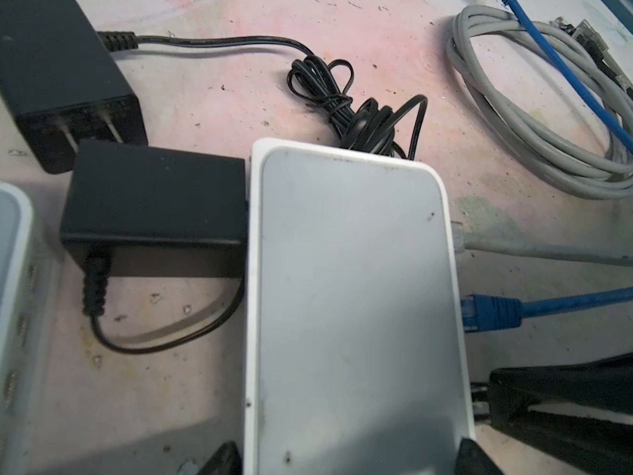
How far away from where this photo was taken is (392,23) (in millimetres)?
253

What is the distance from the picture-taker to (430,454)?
8.7 cm

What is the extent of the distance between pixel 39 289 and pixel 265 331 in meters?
0.068

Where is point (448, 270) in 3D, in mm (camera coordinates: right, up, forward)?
(47, -11, 110)

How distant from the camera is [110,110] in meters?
0.123

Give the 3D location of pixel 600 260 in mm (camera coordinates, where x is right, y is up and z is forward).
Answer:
(182, -14, 190)

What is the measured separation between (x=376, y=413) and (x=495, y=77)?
0.276 metres

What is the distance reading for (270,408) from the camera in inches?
3.24

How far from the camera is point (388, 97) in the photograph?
208mm

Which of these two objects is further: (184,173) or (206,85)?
(206,85)

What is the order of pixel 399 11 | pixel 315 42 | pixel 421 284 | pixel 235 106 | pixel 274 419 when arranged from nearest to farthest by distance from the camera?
pixel 274 419, pixel 421 284, pixel 235 106, pixel 315 42, pixel 399 11

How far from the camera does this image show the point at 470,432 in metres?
0.093

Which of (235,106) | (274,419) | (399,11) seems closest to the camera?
(274,419)

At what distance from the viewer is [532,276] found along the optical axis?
0.170 metres

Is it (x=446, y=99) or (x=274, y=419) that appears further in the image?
(x=446, y=99)

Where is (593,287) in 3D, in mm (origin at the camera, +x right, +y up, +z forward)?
(169, -29, 180)

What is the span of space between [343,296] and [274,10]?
0.192 metres

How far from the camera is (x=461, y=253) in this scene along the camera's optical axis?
16.3 cm

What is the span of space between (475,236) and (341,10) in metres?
0.176

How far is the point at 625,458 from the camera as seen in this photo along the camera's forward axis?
8.0 centimetres

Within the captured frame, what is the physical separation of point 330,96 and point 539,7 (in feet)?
1.207
